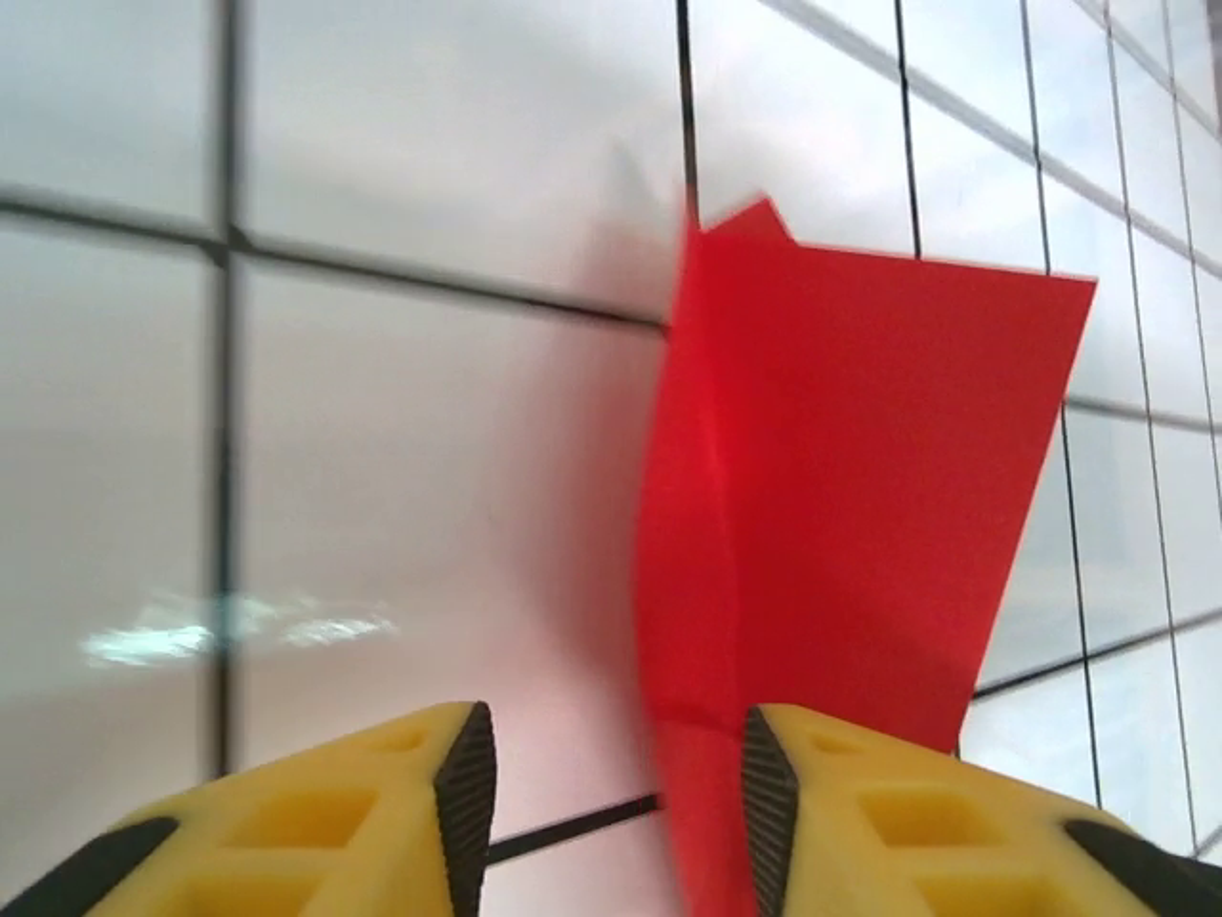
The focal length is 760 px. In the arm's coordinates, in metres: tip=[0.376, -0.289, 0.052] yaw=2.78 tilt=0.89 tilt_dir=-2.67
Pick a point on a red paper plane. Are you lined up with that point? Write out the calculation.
Red paper plane: pixel (862, 478)
Going straight down, the gripper lands at: (448, 694)
Offset right in the image ≈ 0.072 m
Offset up in the image ≈ 0.039 m
Image right, in the arm's axes = (cos(yaw), sin(yaw)) = (cos(2.78), sin(2.78)) = (-0.935, 0.354)
Image up, in the arm's axes = (-sin(yaw), cos(yaw)) = (-0.354, -0.935)
Move = offset right · image right + offset up · image up = 0.072 · (-0.935, 0.354) + 0.039 · (-0.354, -0.935) = (-0.081, -0.011) m
New position = tip + move = (0.376, -0.289) + (-0.081, -0.011) = (0.295, -0.300) m
Distance to move = √((-0.081)² + (-0.011)²) = 0.082 m
Lined up (within 0.02 m)? 0.082 ≥ 0.02, so no
